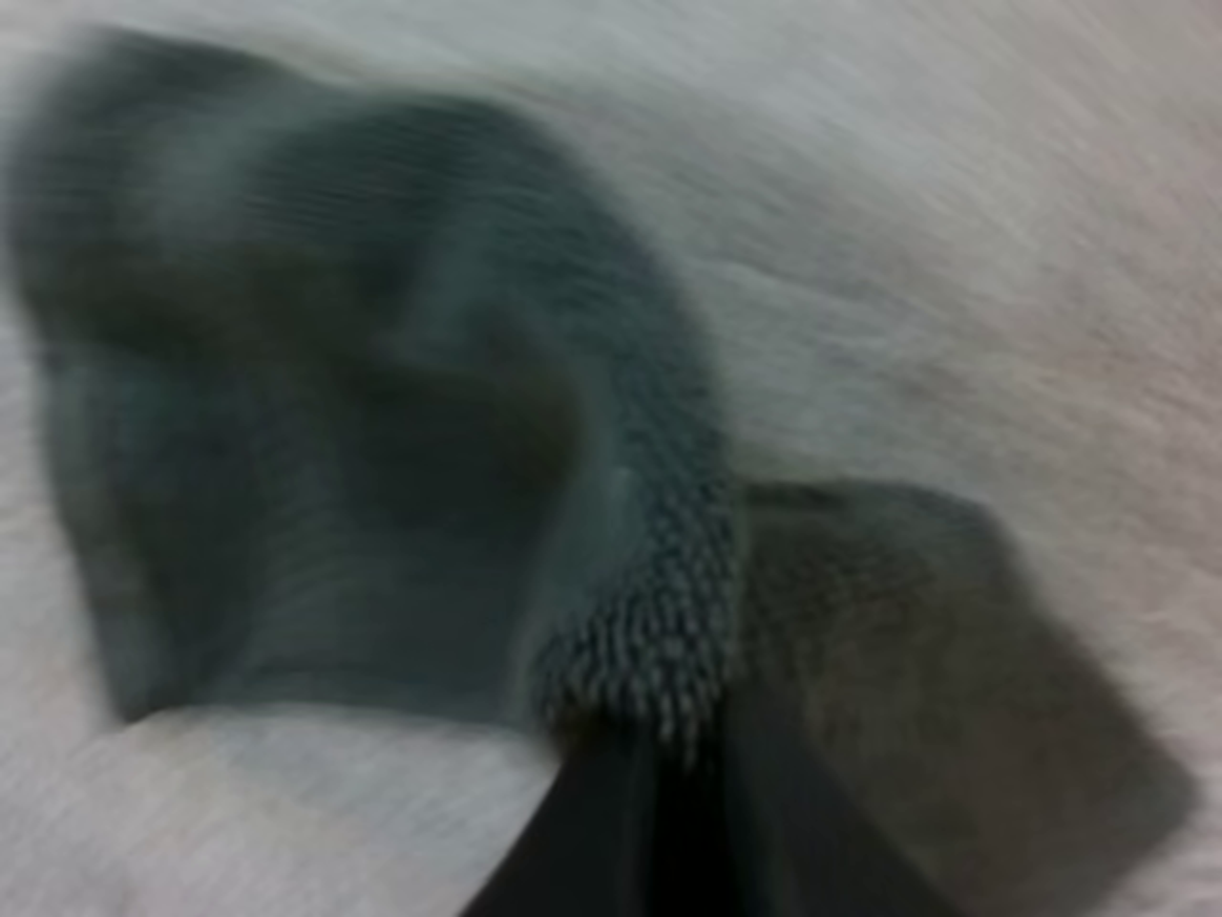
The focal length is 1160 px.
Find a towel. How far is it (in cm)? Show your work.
Pixel: (382, 421)
Endpoints: (41, 373), (715, 396)
Size in pixels = sqrt((715 - 41)**2 + (396 - 373)**2) = 674 px
True size ~ 16.3 cm
Depth = focal length * true size / size in pixels = 1160 * 16.3 / 674 = 28.1 cm
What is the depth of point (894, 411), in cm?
24.7
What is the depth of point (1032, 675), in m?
0.24
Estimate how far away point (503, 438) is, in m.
0.25
